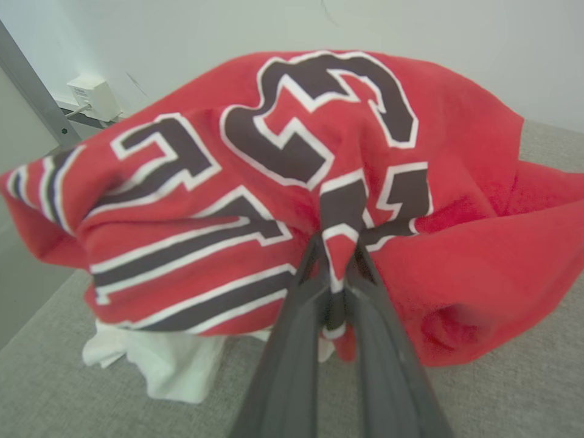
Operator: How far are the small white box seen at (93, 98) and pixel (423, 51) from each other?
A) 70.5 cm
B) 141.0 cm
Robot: A) 70.5 cm
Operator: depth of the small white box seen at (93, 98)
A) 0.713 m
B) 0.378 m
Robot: A) 0.713 m
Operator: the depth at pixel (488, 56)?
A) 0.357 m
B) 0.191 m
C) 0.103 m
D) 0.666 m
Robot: A) 0.357 m
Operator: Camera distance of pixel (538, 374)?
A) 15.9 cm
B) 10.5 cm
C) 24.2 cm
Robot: B) 10.5 cm
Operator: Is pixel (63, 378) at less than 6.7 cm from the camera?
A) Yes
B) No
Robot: B) No
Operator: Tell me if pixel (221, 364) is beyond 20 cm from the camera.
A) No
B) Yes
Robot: A) No
